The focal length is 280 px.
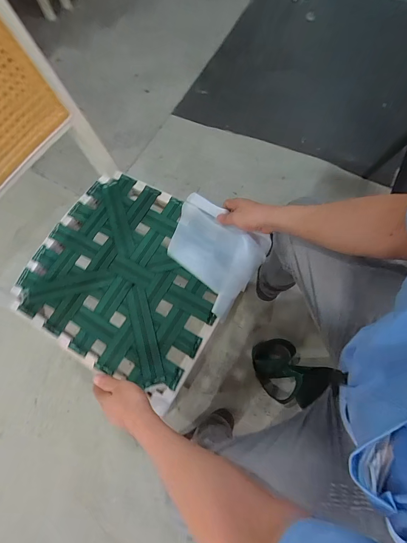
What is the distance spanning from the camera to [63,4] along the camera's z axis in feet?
5.29

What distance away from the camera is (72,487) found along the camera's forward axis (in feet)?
2.92

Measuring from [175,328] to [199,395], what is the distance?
1.556 ft

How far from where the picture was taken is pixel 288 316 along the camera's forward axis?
1.03 metres

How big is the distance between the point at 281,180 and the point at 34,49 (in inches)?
36.60

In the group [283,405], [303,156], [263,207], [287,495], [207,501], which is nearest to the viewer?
[207,501]

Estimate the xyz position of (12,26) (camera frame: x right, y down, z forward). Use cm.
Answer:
(-29.9, -38.3, 44.5)

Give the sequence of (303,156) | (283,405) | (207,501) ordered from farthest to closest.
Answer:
(303,156)
(283,405)
(207,501)

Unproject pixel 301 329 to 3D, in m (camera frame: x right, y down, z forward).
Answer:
(0.351, 0.207, 1.022)

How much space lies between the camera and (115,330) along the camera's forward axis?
0.62 metres

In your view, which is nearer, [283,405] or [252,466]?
[252,466]

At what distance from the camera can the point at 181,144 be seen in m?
1.30

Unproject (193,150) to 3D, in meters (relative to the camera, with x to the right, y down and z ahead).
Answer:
(-0.047, -0.550, 1.295)

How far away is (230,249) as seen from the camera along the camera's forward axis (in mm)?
649

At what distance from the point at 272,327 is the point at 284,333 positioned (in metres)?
0.04

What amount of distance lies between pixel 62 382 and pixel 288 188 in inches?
45.12

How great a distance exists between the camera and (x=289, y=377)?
0.97m

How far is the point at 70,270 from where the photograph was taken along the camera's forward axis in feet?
2.21

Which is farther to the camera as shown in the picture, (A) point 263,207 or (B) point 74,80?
(B) point 74,80

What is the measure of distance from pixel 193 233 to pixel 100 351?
338mm

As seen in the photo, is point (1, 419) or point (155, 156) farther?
point (155, 156)

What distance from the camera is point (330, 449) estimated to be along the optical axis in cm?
44.1

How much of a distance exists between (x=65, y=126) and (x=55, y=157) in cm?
73.6
